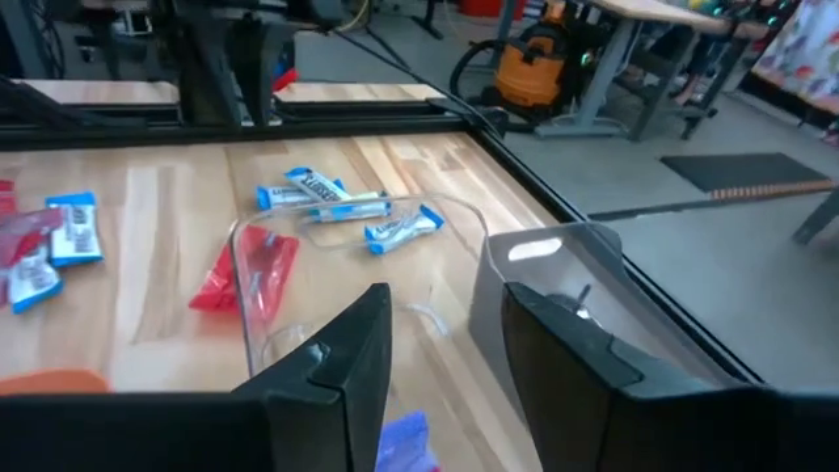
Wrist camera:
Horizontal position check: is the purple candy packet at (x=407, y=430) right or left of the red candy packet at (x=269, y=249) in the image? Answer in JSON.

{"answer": "right"}

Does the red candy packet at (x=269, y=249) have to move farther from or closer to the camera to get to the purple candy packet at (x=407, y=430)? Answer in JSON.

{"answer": "closer"}

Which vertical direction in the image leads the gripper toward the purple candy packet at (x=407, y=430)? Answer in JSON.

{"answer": "down"}

